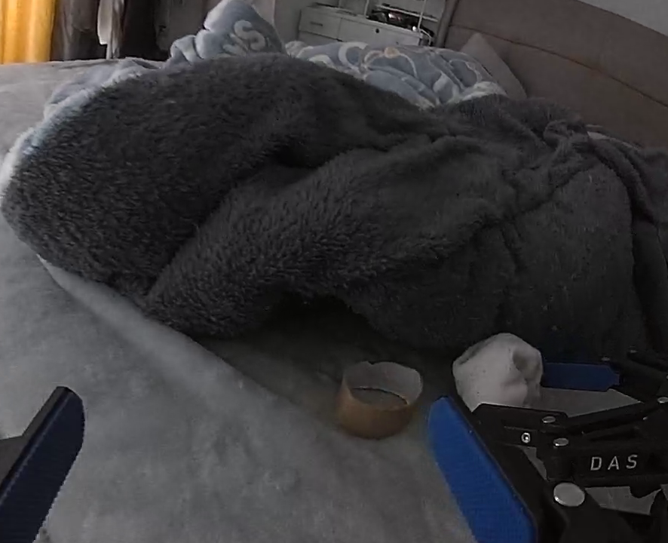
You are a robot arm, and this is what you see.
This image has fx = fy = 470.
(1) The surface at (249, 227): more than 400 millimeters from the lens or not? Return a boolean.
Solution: false
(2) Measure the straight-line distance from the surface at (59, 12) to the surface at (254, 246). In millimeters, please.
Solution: 1779 millimeters
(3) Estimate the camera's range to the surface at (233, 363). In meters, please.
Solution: 0.258 meters
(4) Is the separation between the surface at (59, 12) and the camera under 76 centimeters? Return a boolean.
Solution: false
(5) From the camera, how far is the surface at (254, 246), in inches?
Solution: 8.7 inches
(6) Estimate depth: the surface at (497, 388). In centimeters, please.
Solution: 24.6 centimeters
